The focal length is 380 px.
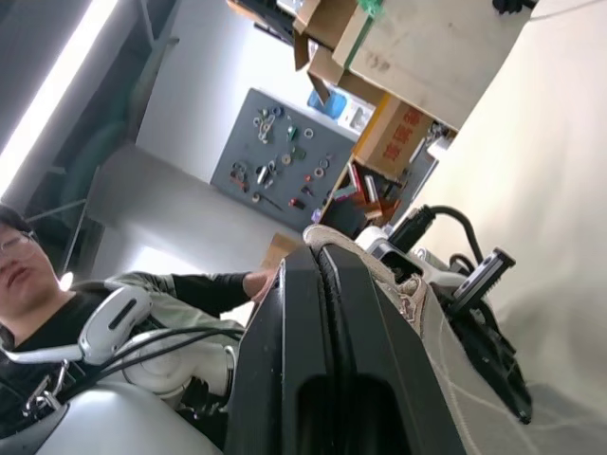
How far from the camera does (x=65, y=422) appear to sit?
0.958ft

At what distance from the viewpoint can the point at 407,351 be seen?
6.4cm

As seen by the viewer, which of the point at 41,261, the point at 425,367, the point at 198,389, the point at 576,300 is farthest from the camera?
the point at 41,261

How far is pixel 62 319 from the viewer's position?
29.27 inches

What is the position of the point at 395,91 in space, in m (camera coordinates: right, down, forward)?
(0.266, -0.380, 1.025)

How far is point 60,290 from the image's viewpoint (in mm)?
779

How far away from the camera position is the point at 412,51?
0.960 meters

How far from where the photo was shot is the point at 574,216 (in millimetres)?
298

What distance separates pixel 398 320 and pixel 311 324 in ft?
0.057

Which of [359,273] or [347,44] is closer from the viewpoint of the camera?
[359,273]

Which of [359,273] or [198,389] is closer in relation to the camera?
[359,273]

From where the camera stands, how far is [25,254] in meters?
0.730

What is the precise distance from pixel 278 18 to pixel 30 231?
1062 mm

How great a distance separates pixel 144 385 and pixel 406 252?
257 millimetres

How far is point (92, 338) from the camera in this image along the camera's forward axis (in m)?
0.379

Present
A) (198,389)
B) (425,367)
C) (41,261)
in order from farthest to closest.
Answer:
(41,261) → (198,389) → (425,367)

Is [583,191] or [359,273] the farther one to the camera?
[583,191]

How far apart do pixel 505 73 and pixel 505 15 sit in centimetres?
41.0

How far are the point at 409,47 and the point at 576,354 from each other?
91.2 cm

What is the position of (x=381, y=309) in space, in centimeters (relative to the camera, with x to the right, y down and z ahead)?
(1.6, 1.5, 7.0)

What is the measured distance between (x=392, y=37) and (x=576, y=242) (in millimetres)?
843

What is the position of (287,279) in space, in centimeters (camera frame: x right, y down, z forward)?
(-0.2, 1.0, 7.5)

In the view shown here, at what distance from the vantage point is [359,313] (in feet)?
0.217
